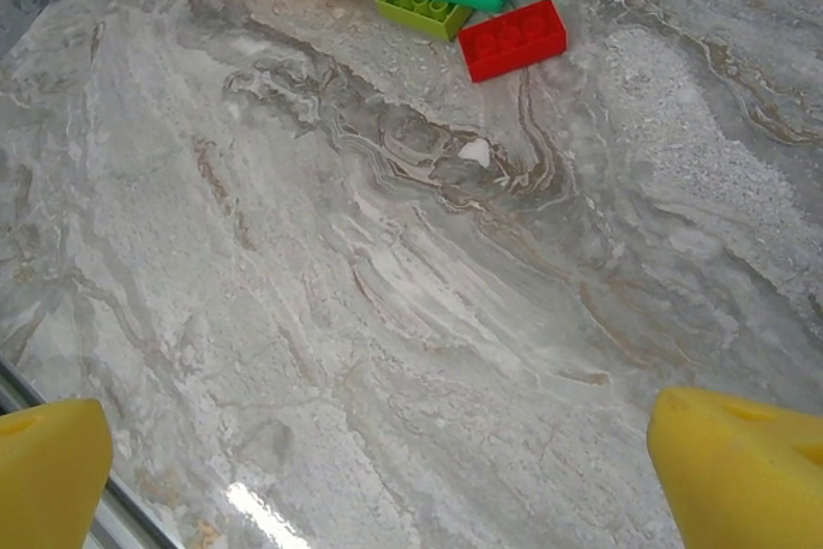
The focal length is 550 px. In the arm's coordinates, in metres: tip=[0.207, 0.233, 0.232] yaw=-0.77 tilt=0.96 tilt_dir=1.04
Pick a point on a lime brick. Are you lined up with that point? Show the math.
Lime brick: at (424, 10)
Spot straight below the gripper: (520, 468)
Offset right in the picture ≈ -0.024 m
Offset up in the picture ≈ 0.300 m
Picture right, in the arm's axes = (cos(yaw), sin(yaw)) = (cos(-0.77), sin(-0.77)) = (0.718, -0.696)
Picture up, in the arm's axes = (-sin(yaw), cos(yaw)) = (0.696, 0.718)
Move = offset right × picture right + offset up × picture up = -0.024 × (0.718, -0.696) + 0.300 × (0.696, 0.718) = (0.192, 0.232) m
Target = tip + move = (0.207, 0.233) + (0.192, 0.232) = (0.399, 0.465) m
Length of the move = √(0.192² + 0.232²) = 0.301 m
Lined up (within 0.02 m)? 0.301 ≥ 0.02, so no
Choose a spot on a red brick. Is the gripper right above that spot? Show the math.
Red brick: at (513, 38)
Spot straight below the gripper: (520, 468)
Offset right in the picture ≈ 0.032 m
Offset up in the picture ≈ 0.253 m
Picture right, in the arm's axes = (cos(yaw), sin(yaw)) = (cos(-0.77), sin(-0.77)) = (0.718, -0.696)
Picture up, in the arm's axes = (-sin(yaw), cos(yaw)) = (0.696, 0.718)
Move = offset right × picture right + offset up × picture up = 0.032 × (0.718, -0.696) + 0.253 × (0.696, 0.718) = (0.199, 0.159) m
Target = tip + move = (0.207, 0.233) + (0.199, 0.159) = (0.406, 0.392) m
Length of the move = √(0.199² + 0.159²) = 0.255 m
Lined up (within 0.02 m)? 0.255 ≥ 0.02, so no
